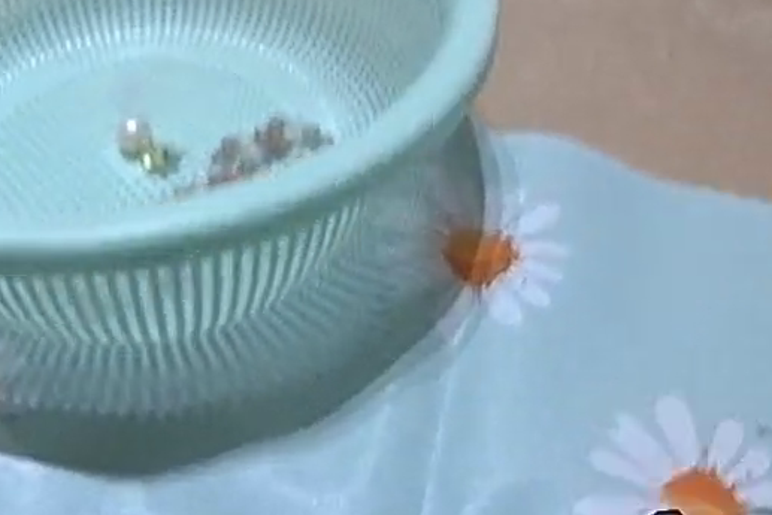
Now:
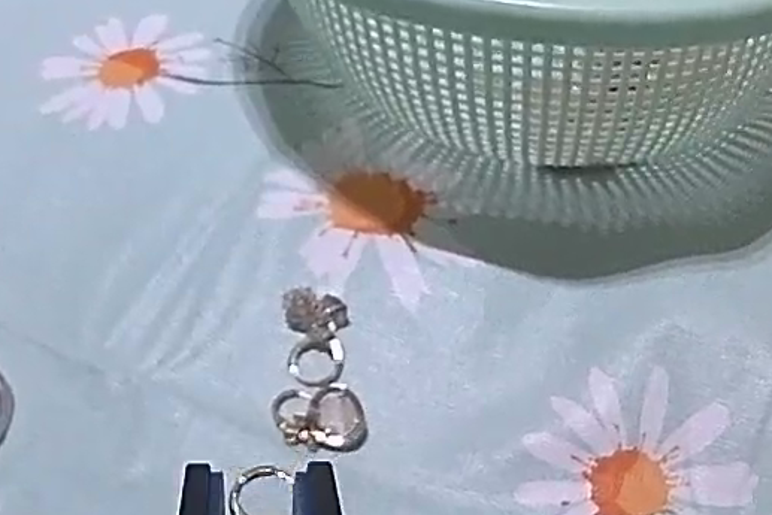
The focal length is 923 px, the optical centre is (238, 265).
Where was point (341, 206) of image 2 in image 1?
out of view
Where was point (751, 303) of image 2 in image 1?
[323, 491]
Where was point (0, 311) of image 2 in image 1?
out of view
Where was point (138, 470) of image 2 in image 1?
out of view
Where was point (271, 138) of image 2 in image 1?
out of view
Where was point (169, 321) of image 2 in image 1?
out of view
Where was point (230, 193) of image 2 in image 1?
out of view
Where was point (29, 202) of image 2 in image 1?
out of view
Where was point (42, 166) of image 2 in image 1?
out of view
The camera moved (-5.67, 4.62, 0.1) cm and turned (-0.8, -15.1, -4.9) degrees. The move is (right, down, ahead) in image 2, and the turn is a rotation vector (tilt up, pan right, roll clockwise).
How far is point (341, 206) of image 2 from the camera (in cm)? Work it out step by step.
In image 1: out of view, so can't triangulate
Depth by eye ≈ 25.1 cm
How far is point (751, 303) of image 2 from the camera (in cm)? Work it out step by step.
In image 1: (323, 491)
Lens distortion: too large to triangulate
Depth by eye ≈ 20.6 cm
